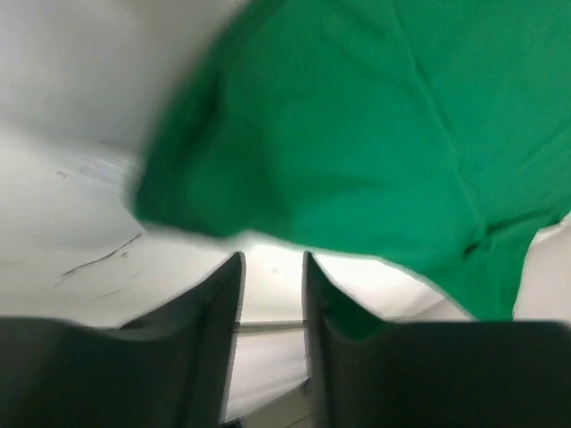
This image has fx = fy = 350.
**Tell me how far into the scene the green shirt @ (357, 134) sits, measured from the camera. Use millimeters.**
The camera sees the green shirt @ (357, 134) at a depth of 162 millimeters.

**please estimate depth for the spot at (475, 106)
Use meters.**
From the lens, the spot at (475, 106) is about 0.187 meters away.

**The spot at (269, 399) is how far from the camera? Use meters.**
From where the picture was taken, the spot at (269, 399) is about 0.851 meters away.

